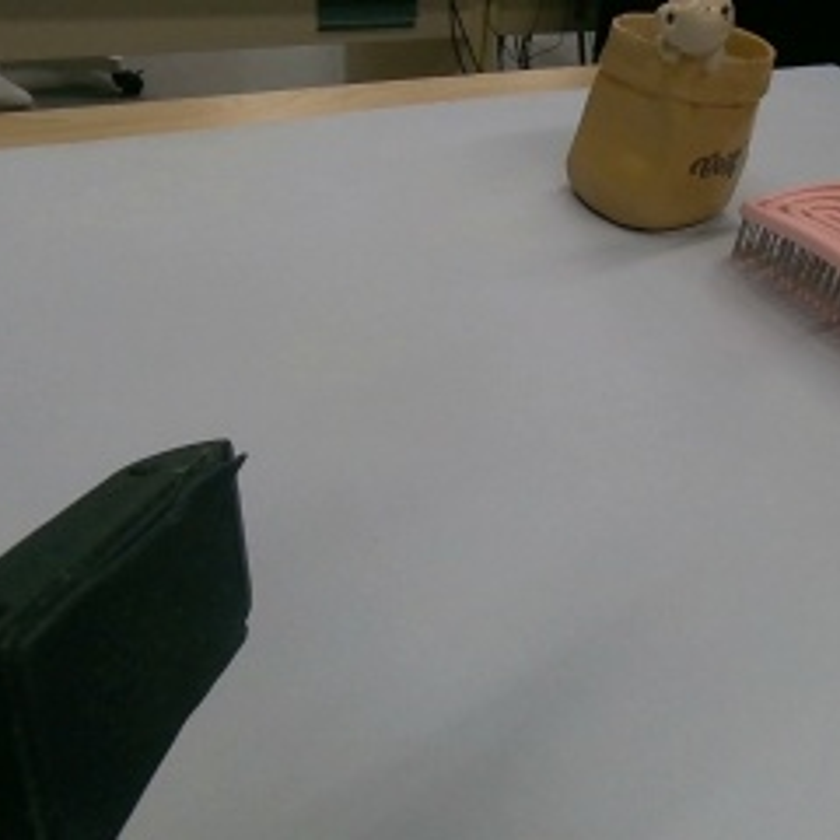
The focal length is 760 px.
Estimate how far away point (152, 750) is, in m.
0.068
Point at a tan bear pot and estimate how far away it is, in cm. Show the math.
Location: (659, 155)
Edges: (635, 225), (689, 58)
Apparent span = √((689 − 635)² + (225 − 58)²) = 176 px
Physical span ≈ 7.1 cm
Distance = focal length × physical span / apparent span = 760 × 7.1 / 176 = 30.7 cm
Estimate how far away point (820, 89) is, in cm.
59.9
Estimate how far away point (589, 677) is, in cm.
17.3
